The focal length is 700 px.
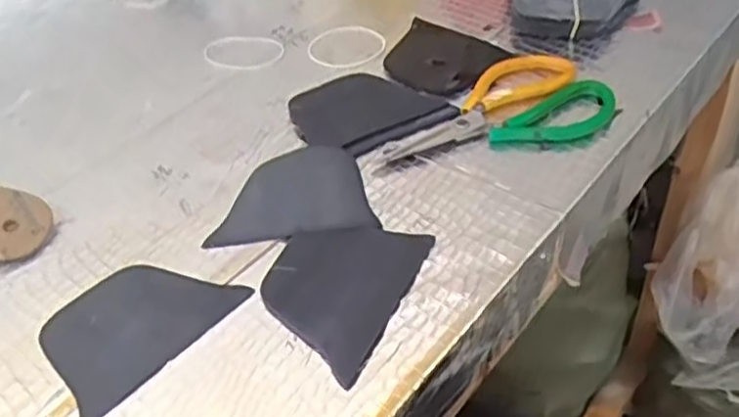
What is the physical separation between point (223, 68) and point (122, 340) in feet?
0.965

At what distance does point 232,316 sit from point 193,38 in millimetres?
355

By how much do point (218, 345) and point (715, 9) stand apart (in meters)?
0.587

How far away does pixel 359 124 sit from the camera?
0.548m

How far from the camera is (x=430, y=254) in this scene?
1.497 feet

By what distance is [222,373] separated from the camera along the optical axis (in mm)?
403

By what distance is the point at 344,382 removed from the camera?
395 millimetres

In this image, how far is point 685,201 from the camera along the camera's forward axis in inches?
34.95

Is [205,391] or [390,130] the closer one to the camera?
[205,391]

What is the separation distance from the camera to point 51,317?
0.439 m

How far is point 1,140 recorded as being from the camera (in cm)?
58.5

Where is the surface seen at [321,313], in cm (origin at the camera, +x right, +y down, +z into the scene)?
(-2.9, 6.3, 42.4)

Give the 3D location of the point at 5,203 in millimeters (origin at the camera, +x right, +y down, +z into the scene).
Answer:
(-257, -4, 498)

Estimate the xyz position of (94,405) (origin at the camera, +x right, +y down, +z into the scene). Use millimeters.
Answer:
(-153, 109, 391)

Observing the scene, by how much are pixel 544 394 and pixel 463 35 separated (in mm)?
531

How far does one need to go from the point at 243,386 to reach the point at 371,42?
35.8 centimetres

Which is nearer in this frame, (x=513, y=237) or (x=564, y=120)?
(x=513, y=237)

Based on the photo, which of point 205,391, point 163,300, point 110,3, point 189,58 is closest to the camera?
point 205,391

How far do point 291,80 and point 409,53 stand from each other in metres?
0.130

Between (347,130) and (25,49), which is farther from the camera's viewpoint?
(25,49)

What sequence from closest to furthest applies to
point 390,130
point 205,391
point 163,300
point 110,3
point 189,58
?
point 205,391 → point 163,300 → point 390,130 → point 189,58 → point 110,3

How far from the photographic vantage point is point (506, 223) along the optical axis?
0.469 meters

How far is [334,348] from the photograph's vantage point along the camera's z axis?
1.329 feet
